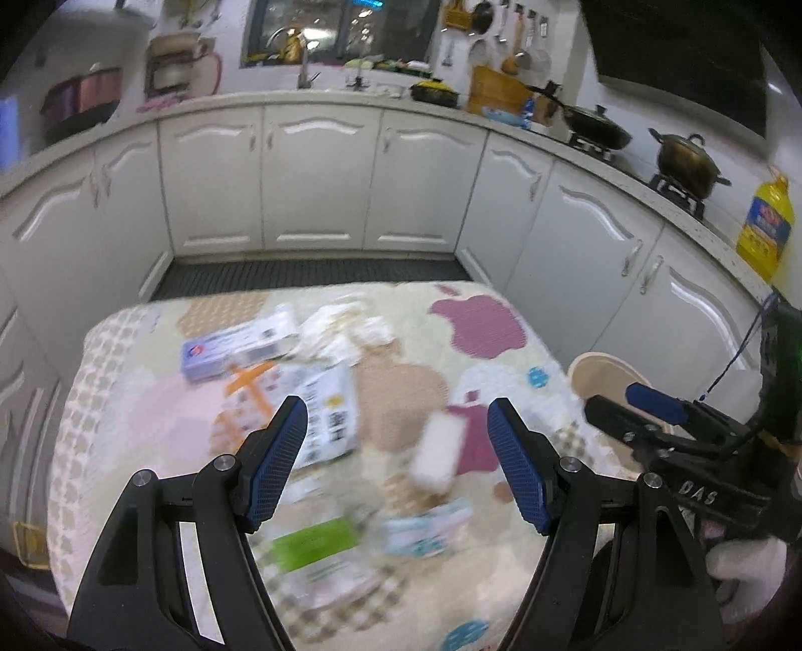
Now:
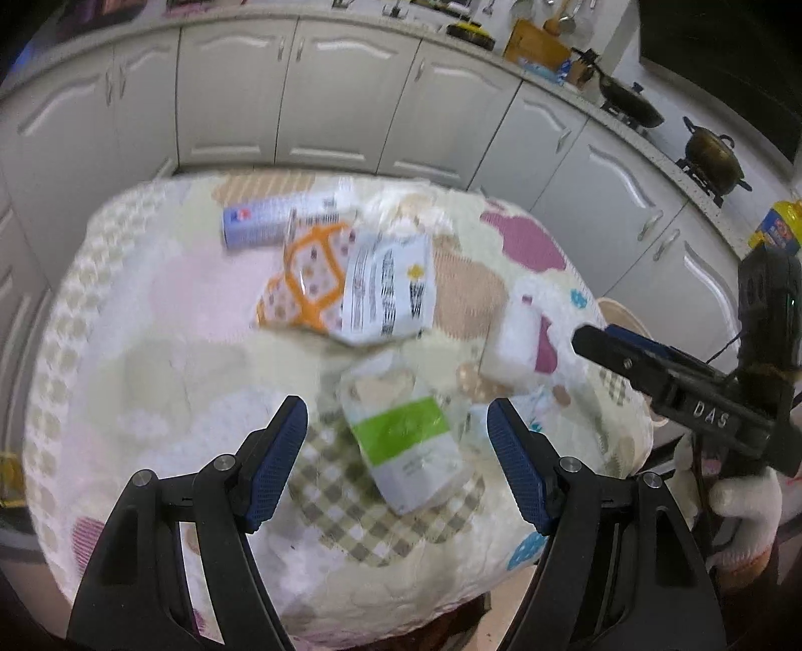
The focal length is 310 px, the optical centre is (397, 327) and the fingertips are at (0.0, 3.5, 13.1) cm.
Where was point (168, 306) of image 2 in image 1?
[146, 432]
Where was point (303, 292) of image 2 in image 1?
[236, 431]
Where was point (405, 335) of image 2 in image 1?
[331, 457]
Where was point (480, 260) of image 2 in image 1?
[423, 361]
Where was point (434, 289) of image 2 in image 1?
[357, 411]
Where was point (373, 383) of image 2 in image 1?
[289, 509]
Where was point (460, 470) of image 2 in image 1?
[371, 577]
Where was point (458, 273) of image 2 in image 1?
[394, 383]
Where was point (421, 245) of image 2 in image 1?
[337, 376]
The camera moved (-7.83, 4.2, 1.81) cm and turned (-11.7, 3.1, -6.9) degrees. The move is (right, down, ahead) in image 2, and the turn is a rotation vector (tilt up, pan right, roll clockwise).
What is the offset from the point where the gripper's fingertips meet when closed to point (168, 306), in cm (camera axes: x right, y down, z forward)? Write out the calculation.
Match in image 1: (146, 432)
Lens distortion: too large to triangulate
Depth by eye ≈ 18.1 cm
Right of the camera ≈ -16.7 cm
Down from the camera ≈ -1.6 cm
From the fingertips = (right, down, depth) - fingertips = (-16.7, -1.6, 18.1) - (0.0, 3.5, 13.1) = (-16.7, -5.1, 5.0) cm
If I closed now, would that point be between the fingertips? no
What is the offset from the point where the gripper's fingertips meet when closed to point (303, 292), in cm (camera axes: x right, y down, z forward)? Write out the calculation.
Match in image 1: (236, 431)
Lens distortion: too large to triangulate
Depth by eye ≈ 18.4 cm
Right of the camera ≈ -5.8 cm
Down from the camera ≈ -2.2 cm
From the fingertips = (right, down, depth) - fingertips = (-5.8, -2.2, 18.4) - (0.0, 3.5, 13.1) = (-5.8, -5.7, 5.3) cm
If I closed now, would that point be between the fingertips? no
